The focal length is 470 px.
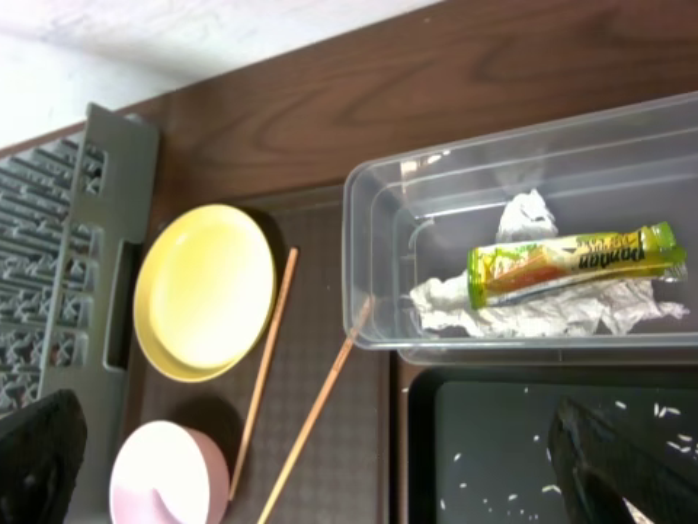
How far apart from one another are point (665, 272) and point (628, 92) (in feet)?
0.492

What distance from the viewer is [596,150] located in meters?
0.337

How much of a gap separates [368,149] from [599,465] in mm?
409

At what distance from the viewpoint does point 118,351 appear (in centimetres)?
51.4

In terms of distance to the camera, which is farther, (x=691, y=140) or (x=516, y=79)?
(x=516, y=79)

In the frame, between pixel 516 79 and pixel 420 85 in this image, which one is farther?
pixel 420 85

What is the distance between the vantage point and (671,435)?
0.316 m

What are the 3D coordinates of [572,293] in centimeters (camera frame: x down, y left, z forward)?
(2.1, -15.2, 33.6)

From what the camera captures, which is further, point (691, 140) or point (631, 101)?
point (631, 101)

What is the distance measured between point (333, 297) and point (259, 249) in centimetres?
9.6

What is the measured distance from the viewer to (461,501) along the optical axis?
355 mm

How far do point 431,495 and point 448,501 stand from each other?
0.013 m

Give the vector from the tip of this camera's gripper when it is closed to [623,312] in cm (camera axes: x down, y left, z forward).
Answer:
(-0.1, -18.8, 23.1)

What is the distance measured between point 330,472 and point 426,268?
189mm

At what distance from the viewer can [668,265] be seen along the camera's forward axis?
32.3 cm

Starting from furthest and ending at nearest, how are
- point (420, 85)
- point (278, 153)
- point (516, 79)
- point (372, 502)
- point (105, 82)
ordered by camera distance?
point (105, 82), point (278, 153), point (420, 85), point (516, 79), point (372, 502)

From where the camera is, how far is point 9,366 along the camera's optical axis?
0.587m

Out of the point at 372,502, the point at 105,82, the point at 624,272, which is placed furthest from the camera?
the point at 105,82

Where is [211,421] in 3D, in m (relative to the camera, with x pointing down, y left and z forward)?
(0.158, 0.137, 0.458)

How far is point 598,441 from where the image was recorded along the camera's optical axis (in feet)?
0.274

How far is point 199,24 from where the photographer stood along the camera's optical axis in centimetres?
49.5

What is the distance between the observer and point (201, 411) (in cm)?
46.5

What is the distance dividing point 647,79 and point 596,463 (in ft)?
1.280

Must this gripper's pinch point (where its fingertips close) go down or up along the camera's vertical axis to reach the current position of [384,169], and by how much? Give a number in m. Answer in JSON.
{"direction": "up", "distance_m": 0.102}

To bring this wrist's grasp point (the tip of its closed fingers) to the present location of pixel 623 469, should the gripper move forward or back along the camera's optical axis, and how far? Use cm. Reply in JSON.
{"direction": "back", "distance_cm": 1.7}

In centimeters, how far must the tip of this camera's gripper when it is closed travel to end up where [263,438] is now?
36.6

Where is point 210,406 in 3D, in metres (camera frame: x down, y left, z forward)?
(0.145, 0.140, 0.462)
